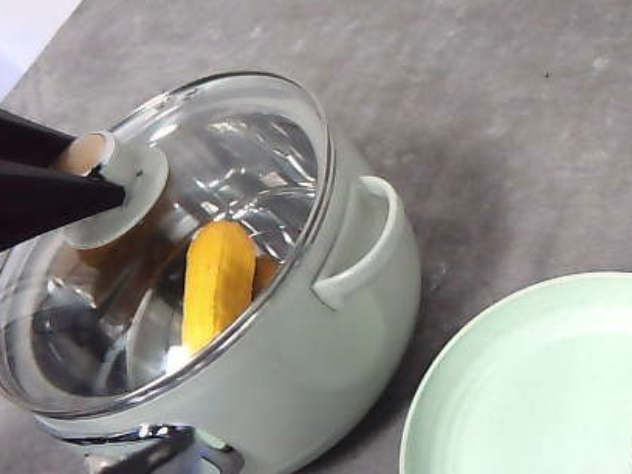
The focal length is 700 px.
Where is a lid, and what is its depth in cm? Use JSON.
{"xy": [267, 143], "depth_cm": 45.3}
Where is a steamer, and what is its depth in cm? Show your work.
Location: (313, 360)
Edges: (89, 456), (337, 147)
Apparent span = √((337 - 89)² + (456 - 147)²) = 396 px
Physical span ≈ 20.8 cm
Distance = focal length · physical span / apparent span = 700 · 20.8 / 396 = 36.8 cm
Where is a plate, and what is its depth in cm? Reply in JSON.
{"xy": [600, 453], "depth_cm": 36.3}
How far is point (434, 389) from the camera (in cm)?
40.4
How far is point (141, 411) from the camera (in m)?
0.334
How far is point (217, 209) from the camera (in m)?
0.482
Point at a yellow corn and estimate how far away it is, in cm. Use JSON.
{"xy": [217, 281], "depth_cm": 43.4}
